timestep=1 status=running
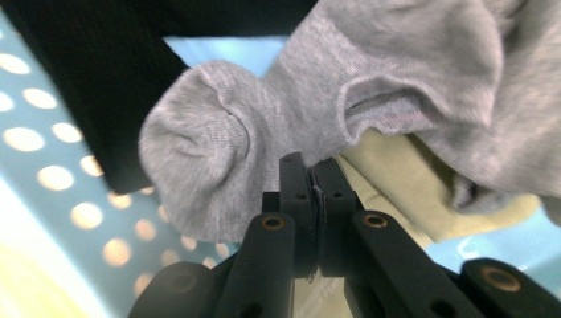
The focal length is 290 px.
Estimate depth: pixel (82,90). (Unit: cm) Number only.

11.3

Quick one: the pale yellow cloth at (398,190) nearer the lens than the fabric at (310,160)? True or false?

false

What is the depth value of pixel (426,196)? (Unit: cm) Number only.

12.7

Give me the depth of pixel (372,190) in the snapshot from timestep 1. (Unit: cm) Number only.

13.4

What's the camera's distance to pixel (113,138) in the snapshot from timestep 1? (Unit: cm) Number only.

11.2

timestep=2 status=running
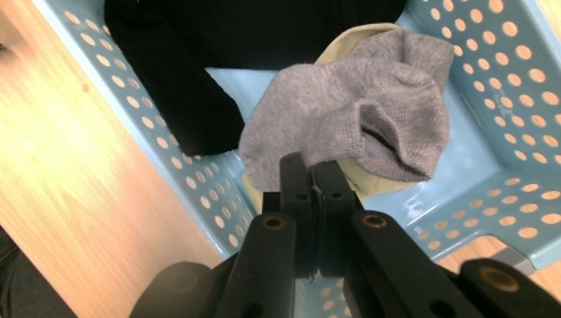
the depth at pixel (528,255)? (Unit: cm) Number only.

16.3

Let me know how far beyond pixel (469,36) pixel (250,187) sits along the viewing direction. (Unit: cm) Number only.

5.7

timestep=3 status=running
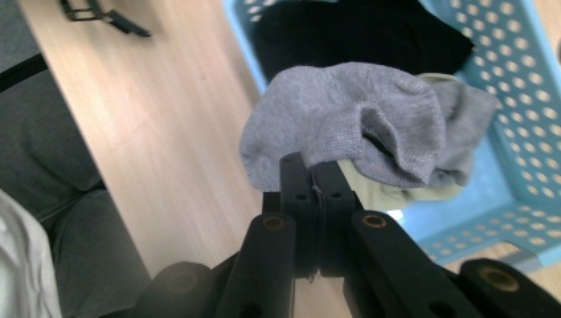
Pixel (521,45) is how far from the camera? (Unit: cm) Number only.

23.2

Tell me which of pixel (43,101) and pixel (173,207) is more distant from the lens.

pixel (43,101)

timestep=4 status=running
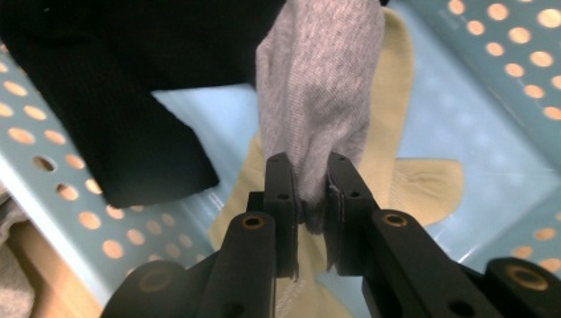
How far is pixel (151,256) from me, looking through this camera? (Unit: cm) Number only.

13.0

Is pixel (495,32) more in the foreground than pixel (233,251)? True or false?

false

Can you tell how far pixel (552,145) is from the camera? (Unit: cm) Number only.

16.2

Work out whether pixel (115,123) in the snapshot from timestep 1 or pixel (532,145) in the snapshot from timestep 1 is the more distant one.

pixel (115,123) in the snapshot from timestep 1

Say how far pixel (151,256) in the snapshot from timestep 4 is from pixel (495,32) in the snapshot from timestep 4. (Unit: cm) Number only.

20.0

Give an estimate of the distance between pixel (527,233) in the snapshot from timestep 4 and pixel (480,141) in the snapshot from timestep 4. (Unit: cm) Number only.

5.6

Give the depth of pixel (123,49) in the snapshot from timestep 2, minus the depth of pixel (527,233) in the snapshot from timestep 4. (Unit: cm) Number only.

3.8

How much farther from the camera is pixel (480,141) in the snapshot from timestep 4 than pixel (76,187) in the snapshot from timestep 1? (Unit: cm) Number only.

7.8

